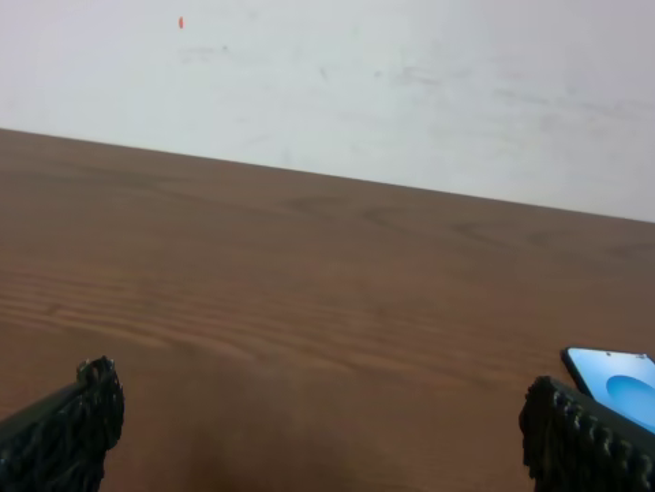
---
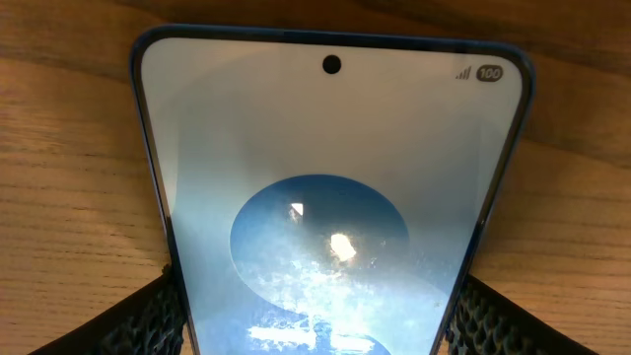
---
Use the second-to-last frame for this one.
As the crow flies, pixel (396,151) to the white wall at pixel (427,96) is 7.9 centimetres.
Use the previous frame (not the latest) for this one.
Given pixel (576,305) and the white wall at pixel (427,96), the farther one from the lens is the white wall at pixel (427,96).
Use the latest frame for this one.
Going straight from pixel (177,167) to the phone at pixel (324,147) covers 3.4 centimetres.
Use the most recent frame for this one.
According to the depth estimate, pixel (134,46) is 6.4 centimetres from the camera.
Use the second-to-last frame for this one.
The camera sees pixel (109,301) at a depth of 34.8 centimetres.
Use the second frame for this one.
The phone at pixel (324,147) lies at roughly 6.9 centimetres from the camera.
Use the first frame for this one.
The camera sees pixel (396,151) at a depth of 59.4 centimetres.
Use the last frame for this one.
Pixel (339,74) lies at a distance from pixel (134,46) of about 4.2 centimetres.
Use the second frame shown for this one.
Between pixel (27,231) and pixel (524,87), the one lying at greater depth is pixel (27,231).
